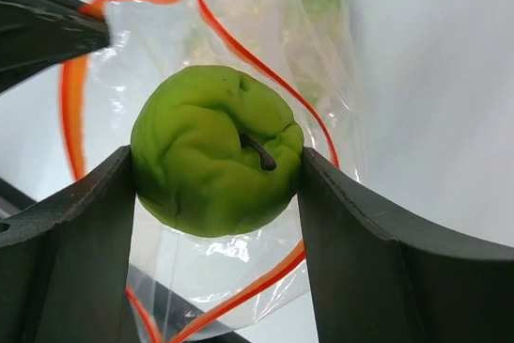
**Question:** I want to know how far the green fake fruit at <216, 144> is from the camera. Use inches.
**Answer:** It's roughly 4.8 in from the lens.

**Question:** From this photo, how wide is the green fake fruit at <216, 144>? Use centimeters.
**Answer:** Just about 6.2 cm.

